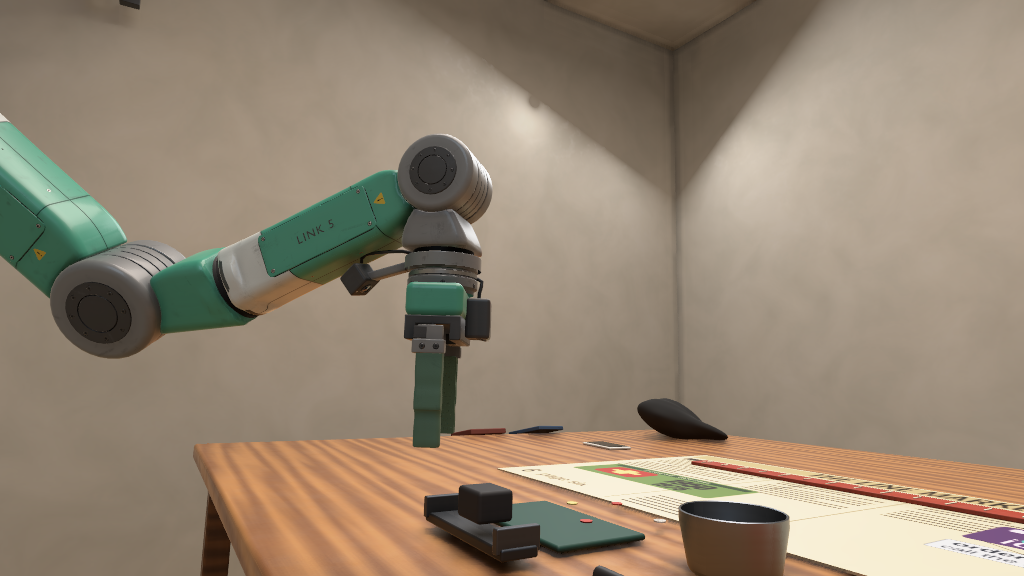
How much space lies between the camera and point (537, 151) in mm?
3533

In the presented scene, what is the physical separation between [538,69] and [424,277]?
10.974ft

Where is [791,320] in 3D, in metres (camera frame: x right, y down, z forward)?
(1.491, 0.173, 3.237)

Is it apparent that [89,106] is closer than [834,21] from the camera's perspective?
Yes

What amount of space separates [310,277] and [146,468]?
2321mm

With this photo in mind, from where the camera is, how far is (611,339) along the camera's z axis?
3.652 m

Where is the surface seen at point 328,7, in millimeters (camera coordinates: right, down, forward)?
(-904, -1382, 2990)

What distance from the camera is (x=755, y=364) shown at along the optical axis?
3406 mm

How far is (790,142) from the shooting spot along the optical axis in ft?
10.970

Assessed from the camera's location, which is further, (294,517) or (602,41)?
(602,41)

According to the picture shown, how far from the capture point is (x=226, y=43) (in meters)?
2.728

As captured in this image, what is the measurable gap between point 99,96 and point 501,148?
1.871 meters

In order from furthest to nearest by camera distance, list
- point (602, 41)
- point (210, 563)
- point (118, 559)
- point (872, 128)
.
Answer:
point (602, 41) → point (872, 128) → point (118, 559) → point (210, 563)

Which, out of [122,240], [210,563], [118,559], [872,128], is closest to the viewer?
[122,240]

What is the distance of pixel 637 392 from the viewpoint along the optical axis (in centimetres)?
370.8

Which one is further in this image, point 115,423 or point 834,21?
point 834,21

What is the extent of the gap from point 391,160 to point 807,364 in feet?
7.793

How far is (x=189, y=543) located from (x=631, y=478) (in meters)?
2.085

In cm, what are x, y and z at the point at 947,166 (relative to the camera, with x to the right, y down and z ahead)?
(190.3, -53.1, 265.3)

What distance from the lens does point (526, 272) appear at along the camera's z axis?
11.153 feet

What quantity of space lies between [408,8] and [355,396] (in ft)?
6.660

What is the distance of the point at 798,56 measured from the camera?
3.350 metres

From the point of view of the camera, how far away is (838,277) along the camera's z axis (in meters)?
3.034
